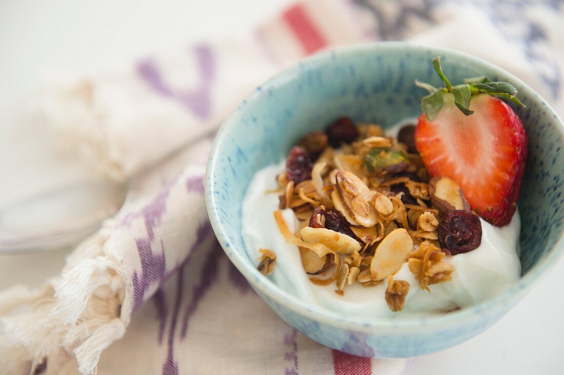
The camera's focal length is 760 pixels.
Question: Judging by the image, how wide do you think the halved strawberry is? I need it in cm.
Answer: 3.0

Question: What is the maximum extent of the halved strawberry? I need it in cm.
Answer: 5.0

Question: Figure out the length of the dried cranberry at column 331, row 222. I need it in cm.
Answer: 1.6

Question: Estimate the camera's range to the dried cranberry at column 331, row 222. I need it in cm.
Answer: 21.5

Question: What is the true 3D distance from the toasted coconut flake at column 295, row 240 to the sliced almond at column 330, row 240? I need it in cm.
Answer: 1.1

